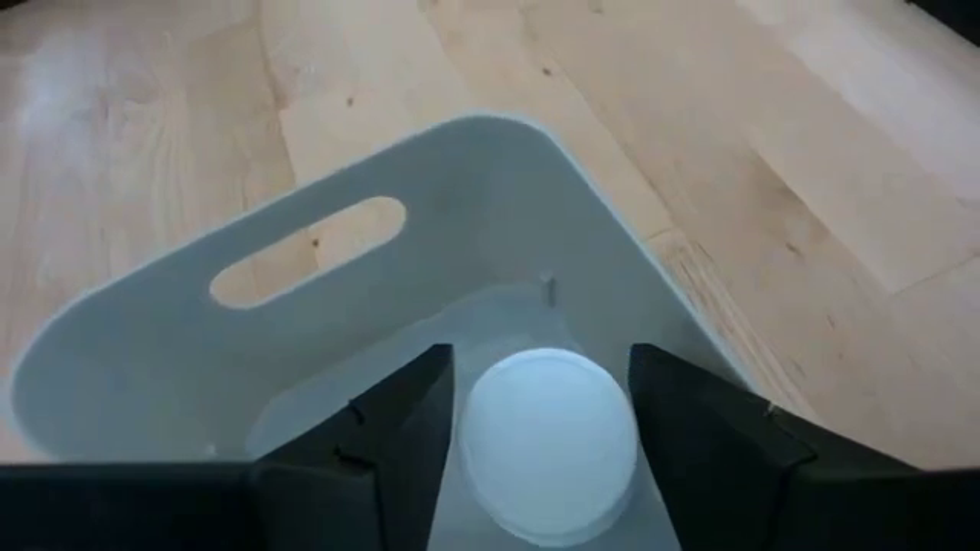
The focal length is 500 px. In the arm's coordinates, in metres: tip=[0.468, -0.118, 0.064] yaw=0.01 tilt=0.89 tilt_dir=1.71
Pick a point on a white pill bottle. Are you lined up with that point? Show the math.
White pill bottle: pixel (547, 446)
Where the gripper would land if it went straight down: (540, 362)
Gap right in the picture ≈ 0.001 m
Gap up in the picture ≈ -0.020 m
Picture right, in the arm's axes = (cos(yaw), sin(yaw)) = (cos(0.01), sin(0.01)) = (1.000, 0.010)
Picture up, in the arm's axes = (-sin(yaw), cos(yaw)) = (-0.010, 1.000)
Move = gap right × picture right + gap up × picture up = 0.001 × (1.000, 0.010) + (-0.020) × (-0.010, 1.000) = (0.001, -0.020) m
New position = tip + move = (0.468, -0.118) + (0.001, -0.020) = (0.469, -0.138) m
Distance to move = √(0.001² + (-0.020)²) = 0.02002 m
Lined up (within 0.02 m)? 0.02002 ≥ 0.02, so no
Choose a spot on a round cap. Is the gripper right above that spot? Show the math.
Round cap: pixel (547, 401)
Where the gripper would land if it went straight down: (540, 362)
Gap right in the picture ≈ 0.001 m
Gap up in the picture ≈ -0.012 m
Picture right, in the arm's axes = (cos(yaw), sin(yaw)) = (cos(0.01), sin(0.01)) = (1.000, 0.010)
Picture up, in the arm's axes = (-sin(yaw), cos(yaw)) = (-0.010, 1.000)
Move = gap right × picture right + gap up × picture up = 0.001 × (1.000, 0.010) + (-0.012) × (-0.010, 1.000) = (0.001, -0.012) m
New position = tip + move = (0.468, -0.118) + (0.001, -0.012) = (0.469, -0.130) m
Distance to move = √(0.001² + (-0.012)²) = 0.012 m
Lined up (within 0.02 m)? 0.012 < 0.02, so yes
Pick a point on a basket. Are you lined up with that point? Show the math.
Basket: pixel (186, 352)
Where the gripper would land if it went straight down: (540, 362)
Gap right in the picture ≈ -0.102 m
Gap up in the picture ≈ 0.013 m
Picture right, in the arm's axes = (cos(yaw), sin(yaw)) = (cos(0.01), sin(0.01)) = (1.000, 0.010)
Picture up, in the arm's axes = (-sin(yaw), cos(yaw)) = (-0.010, 1.000)
Move = gap right × picture right + gap up × picture up = -0.102 × (1.000, 0.010) + 0.013 × (-0.010, 1.000) = (-0.102, 0.012) m
New position = tip + move = (0.468, -0.118) + (-0.102, 0.012) = (0.366, -0.106) m
Distance to move = √((-0.102)² + 0.012²) = 0.103 m
Lined up (within 0.02 m)? 0.103 ≥ 0.02, so no
